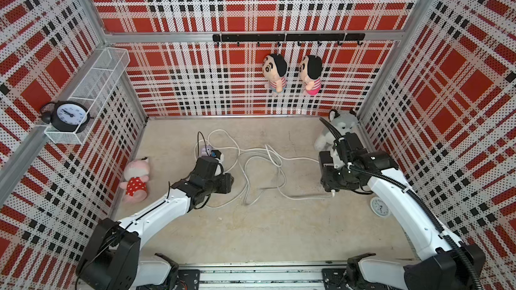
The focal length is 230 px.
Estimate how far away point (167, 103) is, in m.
1.22
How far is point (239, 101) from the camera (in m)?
1.24
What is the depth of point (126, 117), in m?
1.11
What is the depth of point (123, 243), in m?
0.42
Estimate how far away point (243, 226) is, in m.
0.88
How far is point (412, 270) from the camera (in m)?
0.44
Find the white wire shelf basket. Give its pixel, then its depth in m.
(109, 69), 0.804 m
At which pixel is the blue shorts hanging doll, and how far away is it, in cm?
(274, 67), 92.6 cm
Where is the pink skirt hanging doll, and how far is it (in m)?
(310, 69), 0.942 m
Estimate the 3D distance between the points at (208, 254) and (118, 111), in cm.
73.6
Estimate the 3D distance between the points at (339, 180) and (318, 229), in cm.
31.0
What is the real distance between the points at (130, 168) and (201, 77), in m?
0.52
